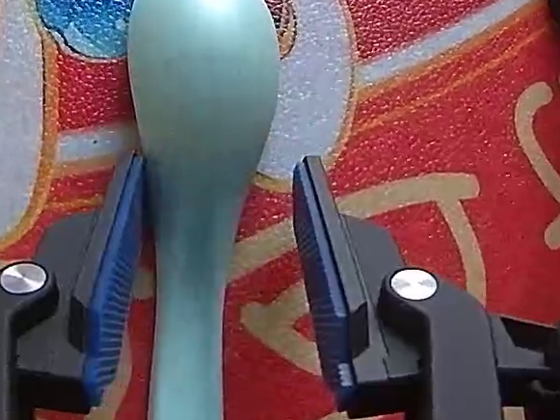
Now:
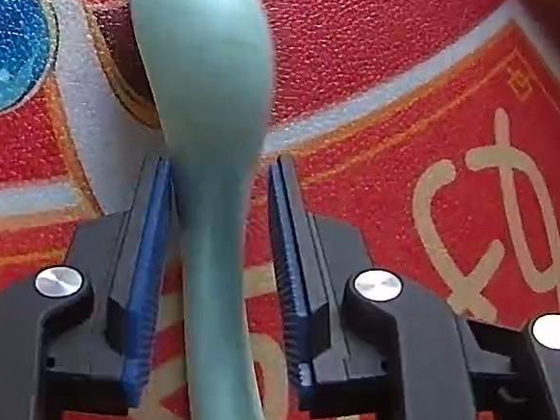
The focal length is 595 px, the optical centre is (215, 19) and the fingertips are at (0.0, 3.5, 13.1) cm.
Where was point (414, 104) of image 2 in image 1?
[505, 32]
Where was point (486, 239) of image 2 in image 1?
out of view
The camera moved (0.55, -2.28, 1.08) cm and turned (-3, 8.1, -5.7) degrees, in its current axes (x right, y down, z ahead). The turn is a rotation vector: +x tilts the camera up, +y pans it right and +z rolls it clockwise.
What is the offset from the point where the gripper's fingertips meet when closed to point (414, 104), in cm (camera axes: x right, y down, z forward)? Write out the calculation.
In image 1: (505, 32)
Lens distortion: large, but it has little effect on this depth
With the camera's turn undone = (505, 32) rotated by (3, -8.1, 5.7) degrees = (406, 24)
Parallax in y = 24 - 104 = -80 px
Pixels from centre = 24 - 19 = 5 px
Depth = (focal length * move down - pixels from centre * move ahead) / parallax = (595 * (-2.28) - 5 * 1.08) / (-80) = (-1356.6 - 5.4) / (-80) = -1362 / (-80) = 17.0 cm
Right of the camera: about 6.0 cm
Down from the camera: about 2.6 cm
From the fingertips = (right, down, depth) - fingertips = (6.0, 2.6, 17.0) - (0.0, 3.5, 13.1) = (6.0, -0.9, 3.9) cm
Between the fingers? no
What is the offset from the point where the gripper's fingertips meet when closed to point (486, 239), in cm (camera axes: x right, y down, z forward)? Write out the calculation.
In image 1: out of view, so can't triangulate
Depth: about 15.8 cm
Right of the camera: about 8.2 cm
Down from the camera: about 6.7 cm
From the fingertips = (right, down, depth) - fingertips = (8.2, 6.7, 15.8) - (0.0, 3.5, 13.1) = (8.2, 3.2, 2.7) cm
Between the fingers? no
